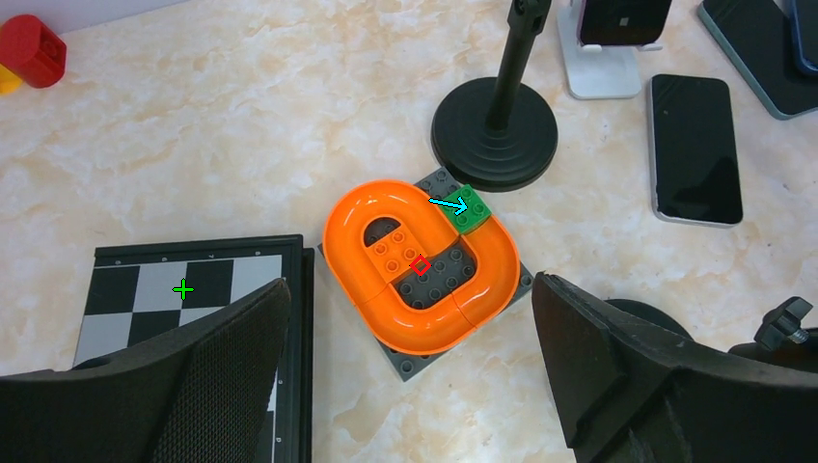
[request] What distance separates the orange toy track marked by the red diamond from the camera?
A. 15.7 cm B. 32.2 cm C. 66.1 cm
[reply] B. 32.2 cm
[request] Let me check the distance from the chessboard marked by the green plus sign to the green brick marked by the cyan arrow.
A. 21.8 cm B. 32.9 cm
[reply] A. 21.8 cm
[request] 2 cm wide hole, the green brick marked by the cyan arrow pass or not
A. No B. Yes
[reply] A. No
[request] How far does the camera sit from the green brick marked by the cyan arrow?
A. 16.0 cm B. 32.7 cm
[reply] B. 32.7 cm
